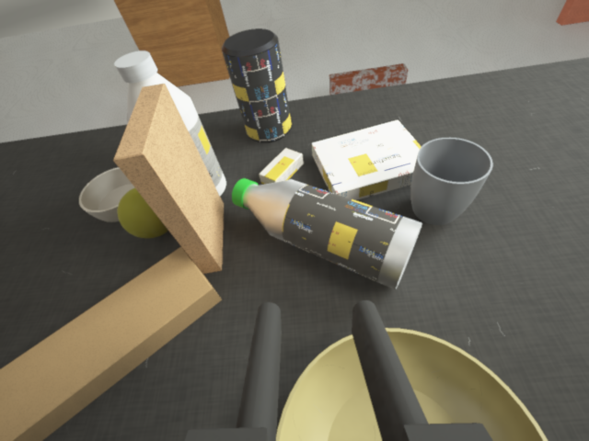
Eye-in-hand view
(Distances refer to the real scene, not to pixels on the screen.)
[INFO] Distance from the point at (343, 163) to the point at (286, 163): 6.8cm
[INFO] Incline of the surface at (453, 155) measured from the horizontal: 88°
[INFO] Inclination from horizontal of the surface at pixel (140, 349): 89°
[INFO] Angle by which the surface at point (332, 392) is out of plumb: 55°
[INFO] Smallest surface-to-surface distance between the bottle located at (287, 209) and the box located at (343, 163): 1.8cm
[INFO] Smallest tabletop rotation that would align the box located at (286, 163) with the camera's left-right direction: 54°
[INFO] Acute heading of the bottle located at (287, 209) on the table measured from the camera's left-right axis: 31°
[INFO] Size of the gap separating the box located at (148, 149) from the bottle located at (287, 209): 2.0cm
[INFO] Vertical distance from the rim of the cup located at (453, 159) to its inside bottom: 6.2cm
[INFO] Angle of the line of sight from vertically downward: 38°
